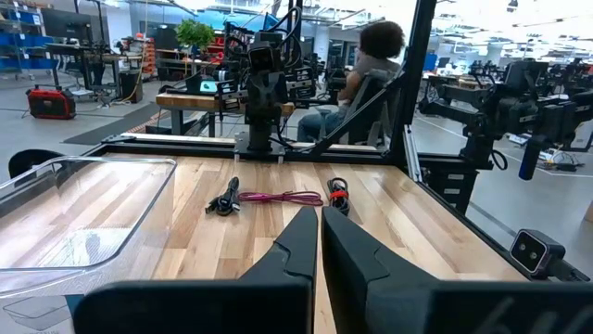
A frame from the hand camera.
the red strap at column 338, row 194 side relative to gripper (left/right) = right
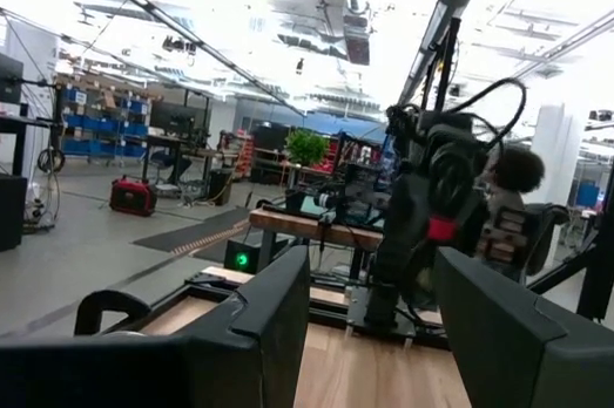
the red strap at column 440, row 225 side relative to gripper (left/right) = right
